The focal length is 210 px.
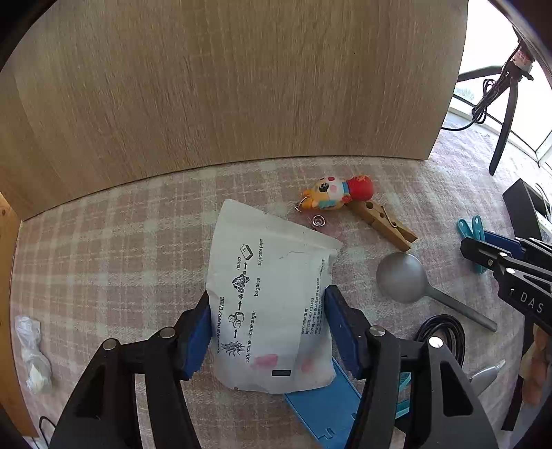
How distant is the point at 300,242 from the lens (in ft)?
0.390

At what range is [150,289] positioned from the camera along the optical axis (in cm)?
12.1

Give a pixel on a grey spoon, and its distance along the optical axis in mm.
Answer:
(407,283), 123 mm

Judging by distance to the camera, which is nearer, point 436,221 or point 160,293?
point 160,293

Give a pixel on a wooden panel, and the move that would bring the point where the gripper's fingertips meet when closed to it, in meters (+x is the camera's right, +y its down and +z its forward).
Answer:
(224, 86), offset (-0.034, -0.139, -0.011)

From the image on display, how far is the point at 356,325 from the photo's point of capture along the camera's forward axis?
0.079 metres

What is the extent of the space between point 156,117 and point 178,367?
16.6cm

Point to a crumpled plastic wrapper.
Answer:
[32,352]

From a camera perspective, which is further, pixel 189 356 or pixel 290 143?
pixel 290 143

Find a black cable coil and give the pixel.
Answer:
[445,332]

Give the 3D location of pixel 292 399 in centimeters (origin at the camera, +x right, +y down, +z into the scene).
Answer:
(1.1, 8.7, 8.7)

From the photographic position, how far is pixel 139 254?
13.0 centimetres

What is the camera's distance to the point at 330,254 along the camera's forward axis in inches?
4.63

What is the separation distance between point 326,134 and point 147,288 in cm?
17.8

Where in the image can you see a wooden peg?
(383, 221)

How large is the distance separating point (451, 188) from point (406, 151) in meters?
0.064

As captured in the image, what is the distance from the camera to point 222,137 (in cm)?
15.5

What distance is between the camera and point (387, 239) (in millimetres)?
134

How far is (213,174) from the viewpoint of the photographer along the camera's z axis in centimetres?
15.6

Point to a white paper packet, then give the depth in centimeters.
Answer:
[268,301], 10.1 centimeters

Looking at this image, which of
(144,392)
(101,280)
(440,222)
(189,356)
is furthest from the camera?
(440,222)

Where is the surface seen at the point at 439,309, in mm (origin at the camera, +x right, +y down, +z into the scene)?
(124, 56, 114)
